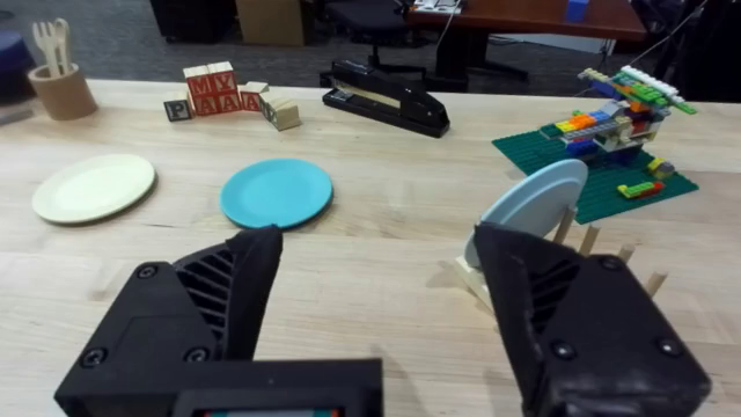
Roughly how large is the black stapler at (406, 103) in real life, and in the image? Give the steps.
True size ≈ 16.8 cm
Opposite edges: (333, 81), (447, 116)
Size in the image = √((447 - 333)² + (116 - 81)²) = 119 px
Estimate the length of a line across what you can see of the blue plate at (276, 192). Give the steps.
True size ≈ 11.4 cm
Opposite edges: (221, 193), (331, 193)
Size in the image = 331 - 221 = 110 px
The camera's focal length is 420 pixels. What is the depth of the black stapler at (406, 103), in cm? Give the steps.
Depth = focal length · true size / size in the image = 420 · 16.8 / 119 = 59.3 cm
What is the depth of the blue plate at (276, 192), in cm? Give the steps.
Depth = focal length · true size / size in the image = 420 · 11.4 / 110 = 43.5 cm
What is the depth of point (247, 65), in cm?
288.5
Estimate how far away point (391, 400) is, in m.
0.285
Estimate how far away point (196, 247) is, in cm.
39.1
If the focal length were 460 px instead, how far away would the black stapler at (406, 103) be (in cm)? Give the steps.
Depth = focal length · true size / size in the image = 460 · 16.8 / 119 = 64.9 cm
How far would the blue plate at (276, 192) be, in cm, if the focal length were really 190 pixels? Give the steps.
Depth = focal length · true size / size in the image = 190 · 11.4 / 110 = 19.7 cm
